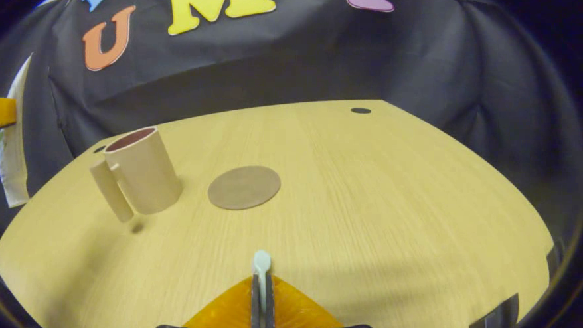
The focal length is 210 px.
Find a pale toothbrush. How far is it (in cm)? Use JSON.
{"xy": [261, 263], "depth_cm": 15.3}
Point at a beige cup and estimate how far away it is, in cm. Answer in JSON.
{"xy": [145, 170], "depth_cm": 21.2}
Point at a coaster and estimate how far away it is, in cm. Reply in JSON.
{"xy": [244, 187], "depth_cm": 26.6}
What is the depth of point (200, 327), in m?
0.08
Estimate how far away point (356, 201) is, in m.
0.21
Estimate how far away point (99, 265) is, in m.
0.17
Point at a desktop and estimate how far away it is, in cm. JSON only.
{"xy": [404, 204], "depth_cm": 19.7}
